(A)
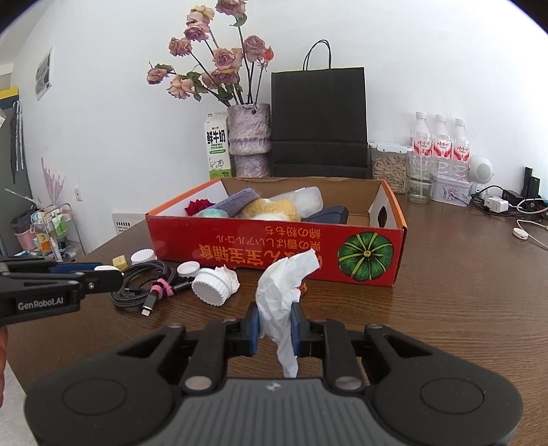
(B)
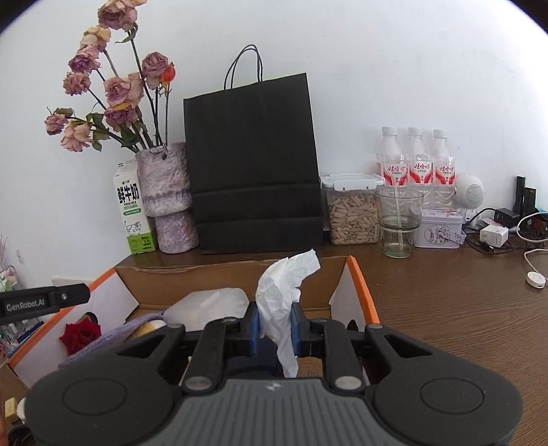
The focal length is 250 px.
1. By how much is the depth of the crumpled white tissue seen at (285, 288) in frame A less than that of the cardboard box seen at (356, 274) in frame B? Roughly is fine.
11 cm
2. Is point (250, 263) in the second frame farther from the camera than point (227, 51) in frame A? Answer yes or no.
no
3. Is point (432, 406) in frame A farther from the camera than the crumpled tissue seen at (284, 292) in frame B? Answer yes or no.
no
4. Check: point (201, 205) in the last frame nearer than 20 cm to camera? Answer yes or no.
no
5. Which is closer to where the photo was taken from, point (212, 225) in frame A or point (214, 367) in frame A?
point (214, 367) in frame A
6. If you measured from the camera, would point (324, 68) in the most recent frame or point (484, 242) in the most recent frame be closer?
point (484, 242) in the most recent frame
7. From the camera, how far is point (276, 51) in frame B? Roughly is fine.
44 cm
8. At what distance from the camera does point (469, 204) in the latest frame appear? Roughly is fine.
44 cm
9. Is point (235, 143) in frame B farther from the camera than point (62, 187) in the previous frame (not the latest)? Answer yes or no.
no
